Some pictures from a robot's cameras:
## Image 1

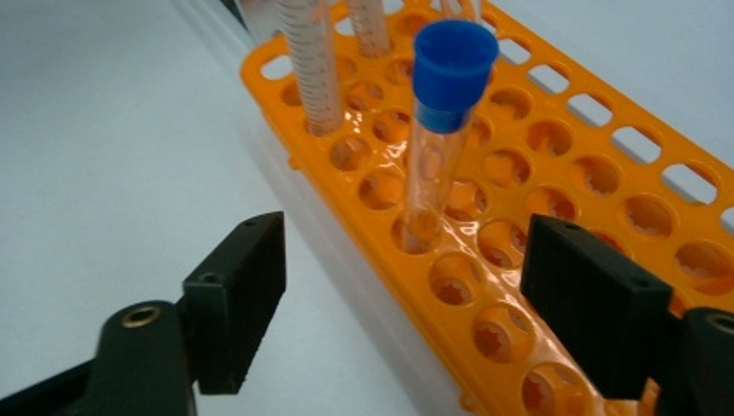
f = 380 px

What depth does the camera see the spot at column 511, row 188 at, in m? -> 0.148
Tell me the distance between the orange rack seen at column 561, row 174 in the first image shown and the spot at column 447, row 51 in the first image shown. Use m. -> 0.094
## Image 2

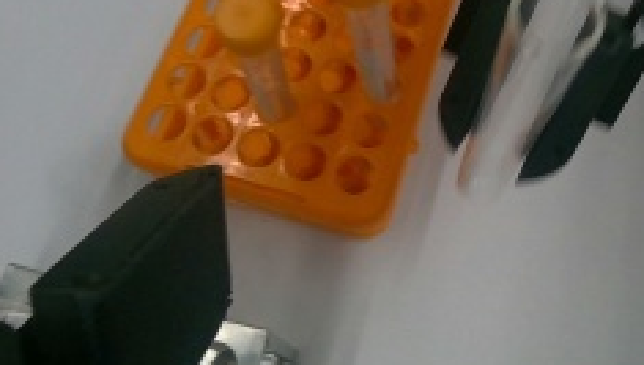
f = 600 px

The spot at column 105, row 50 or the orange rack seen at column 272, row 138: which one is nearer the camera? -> orange rack seen at column 272, row 138
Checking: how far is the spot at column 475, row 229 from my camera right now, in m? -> 0.298
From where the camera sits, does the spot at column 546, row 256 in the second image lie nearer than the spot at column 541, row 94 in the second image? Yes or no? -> no
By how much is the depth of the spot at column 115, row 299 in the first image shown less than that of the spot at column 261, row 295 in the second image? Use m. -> 0.100
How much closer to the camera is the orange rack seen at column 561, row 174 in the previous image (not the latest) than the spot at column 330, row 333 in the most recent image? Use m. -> 0.144
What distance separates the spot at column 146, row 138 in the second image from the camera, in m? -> 0.276
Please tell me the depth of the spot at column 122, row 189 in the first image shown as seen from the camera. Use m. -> 0.228
